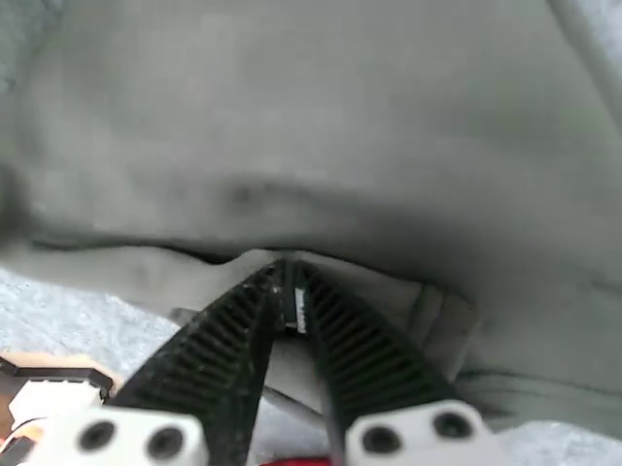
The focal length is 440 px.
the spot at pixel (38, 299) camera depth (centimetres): 21
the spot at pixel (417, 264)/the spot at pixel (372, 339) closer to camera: spot at pixel (372, 339)
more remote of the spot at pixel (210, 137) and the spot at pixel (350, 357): spot at pixel (210, 137)
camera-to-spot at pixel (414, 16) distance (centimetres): 10
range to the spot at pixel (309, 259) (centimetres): 14
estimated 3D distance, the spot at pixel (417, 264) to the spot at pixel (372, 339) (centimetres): 4
